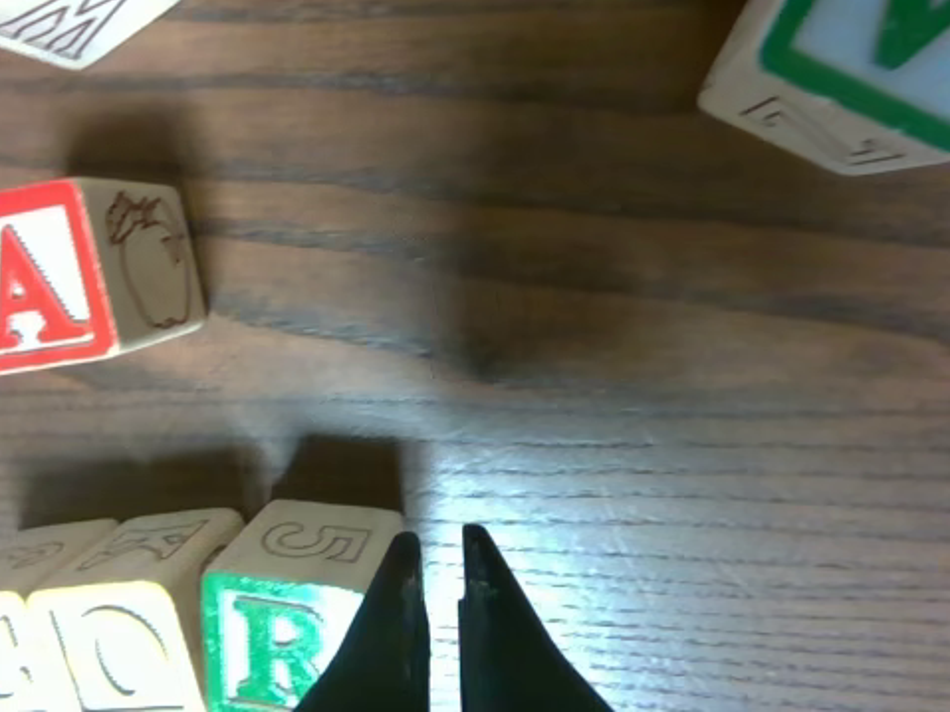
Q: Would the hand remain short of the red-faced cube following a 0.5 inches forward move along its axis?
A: Yes.
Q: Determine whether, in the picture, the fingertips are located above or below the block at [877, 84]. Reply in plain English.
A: The fingertips appear below the block at [877, 84] in the picture.
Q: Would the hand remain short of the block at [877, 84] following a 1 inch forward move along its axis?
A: No.
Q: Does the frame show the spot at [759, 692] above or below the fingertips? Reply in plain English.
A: In the frame, the spot at [759, 692] is below the fingertips.
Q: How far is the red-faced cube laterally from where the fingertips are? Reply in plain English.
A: 2.3 inches to the left or so.
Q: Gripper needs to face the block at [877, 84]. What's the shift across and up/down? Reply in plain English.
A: Approximately 2.2 inches to the right and 2.7 inches up.
